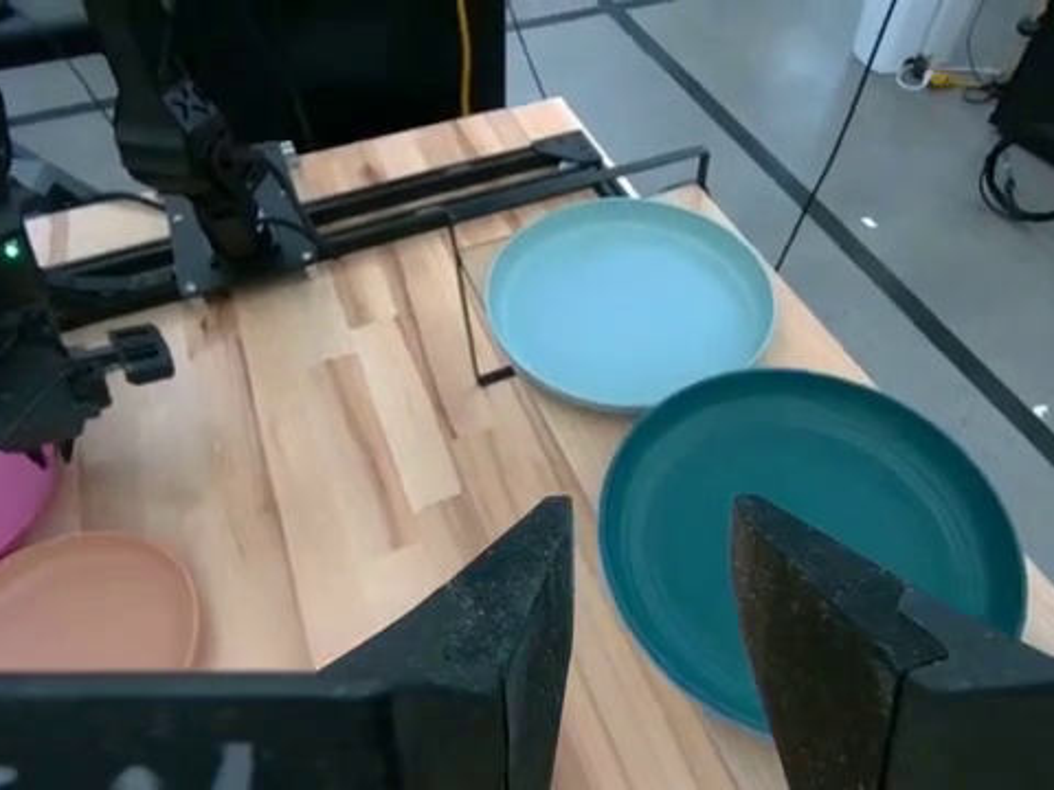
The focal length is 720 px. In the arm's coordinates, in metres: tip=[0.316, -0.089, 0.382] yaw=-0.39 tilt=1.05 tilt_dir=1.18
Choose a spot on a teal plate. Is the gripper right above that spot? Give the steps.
Teal plate: pixel (861, 483)
Spot straight below the gripper: below the picture
Offset right in the picture ≈ 0.129 m
Offset up in the picture ≈ 0.147 m
Picture right, in the arm's axes = (cos(yaw), sin(yaw)) = (cos(-0.39), sin(-0.39)) = (0.925, -0.380)
Picture up, in the arm's axes = (-sin(yaw), cos(yaw)) = (0.380, 0.925)
Move = offset right * picture right + offset up * picture up = 0.129 * (0.925, -0.380) + 0.147 * (0.380, 0.925) = (0.175, 0.087) m
Goal = tip + move = (0.316, -0.089) + (0.175, 0.087) = (0.491, -0.002) m
Length of the move = sqrt(0.175^2 + 0.087^2) = 0.195 m
Lined up (within 0.02 m)? 0.195 >= 0.02, so no
